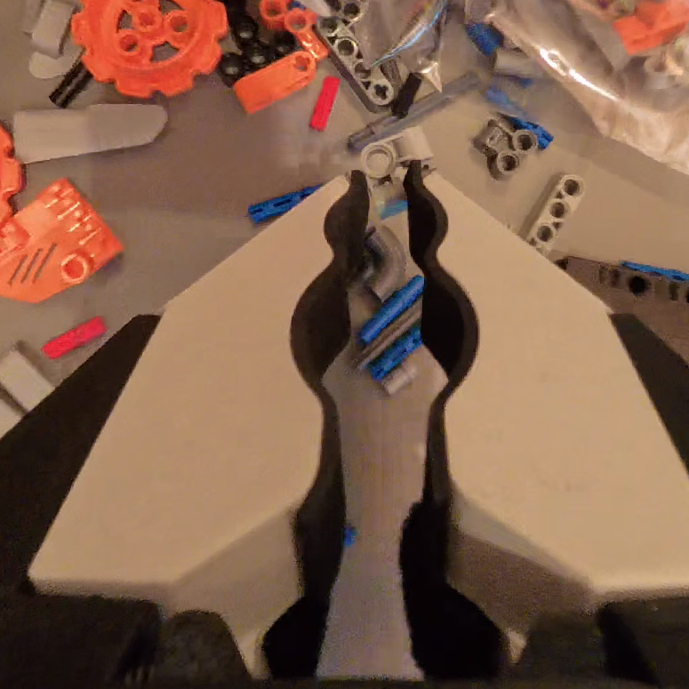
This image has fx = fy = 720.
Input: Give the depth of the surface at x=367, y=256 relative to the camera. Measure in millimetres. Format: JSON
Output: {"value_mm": 195}
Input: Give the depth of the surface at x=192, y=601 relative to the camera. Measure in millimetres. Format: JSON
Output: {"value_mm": 68}
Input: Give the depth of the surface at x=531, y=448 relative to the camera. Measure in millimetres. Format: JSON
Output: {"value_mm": 77}
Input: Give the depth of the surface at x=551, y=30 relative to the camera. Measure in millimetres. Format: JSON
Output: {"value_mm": 176}
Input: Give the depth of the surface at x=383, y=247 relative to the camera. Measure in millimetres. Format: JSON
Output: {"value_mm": 193}
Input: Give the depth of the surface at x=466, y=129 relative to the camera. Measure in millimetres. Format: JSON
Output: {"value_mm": 202}
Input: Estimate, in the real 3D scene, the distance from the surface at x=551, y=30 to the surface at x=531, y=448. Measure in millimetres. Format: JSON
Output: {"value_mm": 142}
